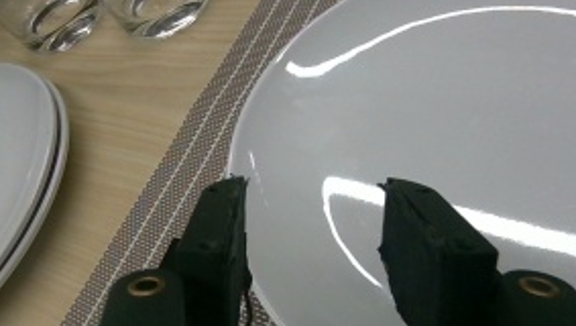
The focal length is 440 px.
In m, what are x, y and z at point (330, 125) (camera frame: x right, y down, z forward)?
(0.019, -0.016, 0.195)

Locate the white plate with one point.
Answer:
[507,92]

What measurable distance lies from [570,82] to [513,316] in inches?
5.81

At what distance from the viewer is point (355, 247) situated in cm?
16.1

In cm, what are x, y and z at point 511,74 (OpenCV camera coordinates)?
(9.1, -3.6, 18.4)

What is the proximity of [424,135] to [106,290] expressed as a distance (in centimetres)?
14.9

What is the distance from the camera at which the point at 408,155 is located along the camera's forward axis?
0.581 ft

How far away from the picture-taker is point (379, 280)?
0.499ft

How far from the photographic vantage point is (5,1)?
27.0cm

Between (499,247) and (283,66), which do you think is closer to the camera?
(499,247)

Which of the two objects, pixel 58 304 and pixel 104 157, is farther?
pixel 104 157

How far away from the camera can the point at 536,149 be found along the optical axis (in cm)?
16.3

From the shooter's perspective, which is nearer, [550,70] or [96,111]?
[550,70]

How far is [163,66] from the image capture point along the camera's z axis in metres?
0.264

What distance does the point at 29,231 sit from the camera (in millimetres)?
194

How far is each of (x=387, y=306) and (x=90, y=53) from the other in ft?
0.831

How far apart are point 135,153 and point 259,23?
103 mm

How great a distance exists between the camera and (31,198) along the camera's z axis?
0.198 m
